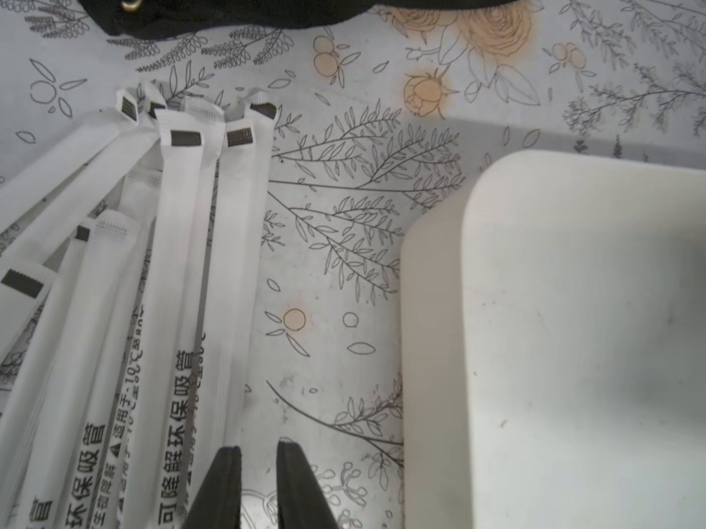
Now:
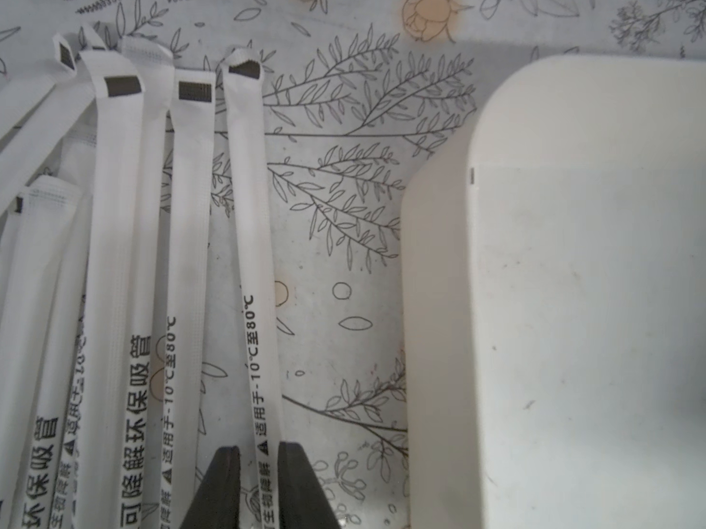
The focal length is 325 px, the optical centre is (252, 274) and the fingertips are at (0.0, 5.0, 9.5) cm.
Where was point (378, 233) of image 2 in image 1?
[381, 272]
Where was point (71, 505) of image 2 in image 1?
[117, 502]
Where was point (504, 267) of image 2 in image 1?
[483, 306]
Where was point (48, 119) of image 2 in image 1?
[111, 160]
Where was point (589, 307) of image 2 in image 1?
[550, 341]
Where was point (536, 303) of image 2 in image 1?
[509, 336]
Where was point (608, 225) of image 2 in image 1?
[565, 274]
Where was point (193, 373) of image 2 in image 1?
[224, 388]
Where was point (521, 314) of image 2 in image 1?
[497, 346]
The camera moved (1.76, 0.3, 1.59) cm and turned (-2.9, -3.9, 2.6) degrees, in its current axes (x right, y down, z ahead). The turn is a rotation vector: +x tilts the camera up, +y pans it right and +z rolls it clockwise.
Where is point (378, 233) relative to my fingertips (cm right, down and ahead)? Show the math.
In image 1: (381, 272)
Lens distortion: small
Corrected for the turn = (381, 272) rotated by (2.9, 3.9, -2.6) degrees = (407, 249)
Disparity in x = 407 - 378 = 29 px
Pixels from centre = 407 - 252 = 155 px
Depth = (focal length × move right - pixels from centre × move ahead) / disparity = (325 × 1.76 - 155 × 1.59) / 29 = (572 - 246.45) / 29 = 325.55 / 29 = 11.2 cm
Right of the camera = (x - centre x) × depth / focal length = (378 - 252) × 11.2 / 325 = 4.3 cm
Down from the camera = (y - centre y) × depth / focal length = (233 - 274) × 11.2 / 325 = -1.4 cm
From the fingertips = (right, down, depth) - fingertips = (4.3, -1.4, 11.2) - (0.0, 5.0, 9.5) = (4.3, -6.4, 1.7) cm
Between the fingers? no
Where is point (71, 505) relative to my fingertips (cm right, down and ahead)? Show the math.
In image 1: (117, 502)
Lens distortion: small
Corrected for the turn = (117, 502) rotated by (2.9, 3.9, -2.6) degrees = (156, 478)
Disparity in x = 156 - 71 = 85 px
Pixels from centre = 156 - 252 = -96 px
Depth = (focal length × move right - pixels from centre × move ahead) / disparity = (325 × 1.76 - (-96) × 1.59) / 85 = (572 - (-152.64)) / 85 = 724.64 / 85 = 8.5 cm
Right of the camera ≈ -4.8 cm
Down from the camera ≈ 5.7 cm
From the fingertips = (right, down, depth) - fingertips = (-4.8, 5.7, 8.5) - (0.0, 5.0, 9.5) = (-4.8, 0.7, -1.0) cm
Between the fingers? maybe
